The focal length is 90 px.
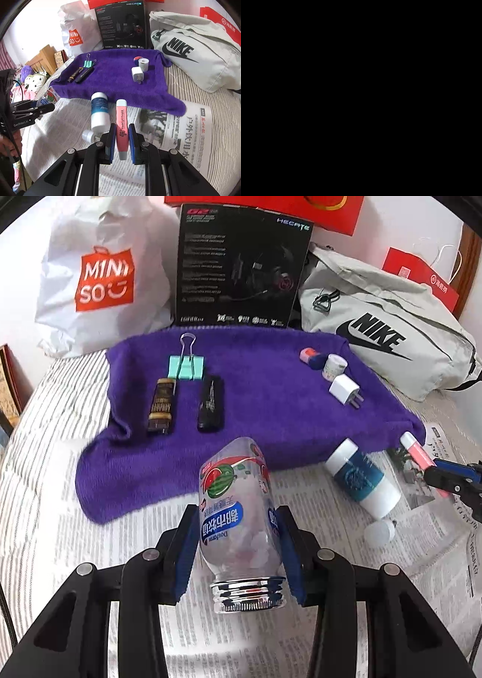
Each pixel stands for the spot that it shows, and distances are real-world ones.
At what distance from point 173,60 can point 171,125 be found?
21.9 centimetres

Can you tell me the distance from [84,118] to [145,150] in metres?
0.165

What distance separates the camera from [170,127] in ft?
0.515

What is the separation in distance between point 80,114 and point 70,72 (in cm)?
20.4

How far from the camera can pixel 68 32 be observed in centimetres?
29.6

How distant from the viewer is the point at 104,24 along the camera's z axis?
0.295m

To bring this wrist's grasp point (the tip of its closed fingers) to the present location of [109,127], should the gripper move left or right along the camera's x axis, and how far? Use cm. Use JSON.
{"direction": "left", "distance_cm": 2.5}

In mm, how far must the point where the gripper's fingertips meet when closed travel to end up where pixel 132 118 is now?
57

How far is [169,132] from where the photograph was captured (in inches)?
5.99

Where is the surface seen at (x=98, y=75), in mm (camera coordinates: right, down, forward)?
(-73, -84, 274)

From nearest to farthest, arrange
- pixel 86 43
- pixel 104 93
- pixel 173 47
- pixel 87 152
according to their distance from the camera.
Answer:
1. pixel 87 152
2. pixel 104 93
3. pixel 173 47
4. pixel 86 43

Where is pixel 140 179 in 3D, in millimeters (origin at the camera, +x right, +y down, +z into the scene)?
(28, 122, 107)

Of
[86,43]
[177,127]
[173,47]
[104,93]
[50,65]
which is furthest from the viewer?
[50,65]

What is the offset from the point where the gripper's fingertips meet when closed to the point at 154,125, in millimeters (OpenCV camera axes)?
(60, 8, 37)

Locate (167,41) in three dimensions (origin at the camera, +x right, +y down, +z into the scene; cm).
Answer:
(15.1, -20.4, 23.0)

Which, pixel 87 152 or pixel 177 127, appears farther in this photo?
pixel 177 127

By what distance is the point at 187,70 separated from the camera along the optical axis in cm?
21.6

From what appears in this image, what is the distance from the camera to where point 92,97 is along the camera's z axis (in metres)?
0.186

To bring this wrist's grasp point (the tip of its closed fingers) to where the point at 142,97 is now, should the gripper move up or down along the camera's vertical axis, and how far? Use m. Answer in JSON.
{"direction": "up", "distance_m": 0.046}

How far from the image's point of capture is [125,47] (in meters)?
0.372

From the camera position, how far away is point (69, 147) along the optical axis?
15.5 cm

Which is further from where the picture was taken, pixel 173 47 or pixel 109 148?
pixel 173 47

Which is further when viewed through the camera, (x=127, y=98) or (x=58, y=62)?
(x=58, y=62)

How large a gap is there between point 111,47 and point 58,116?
1.252 ft

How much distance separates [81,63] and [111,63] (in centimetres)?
14.1

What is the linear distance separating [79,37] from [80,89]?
0.931 feet

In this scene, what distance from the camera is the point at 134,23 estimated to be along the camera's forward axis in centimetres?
26.4
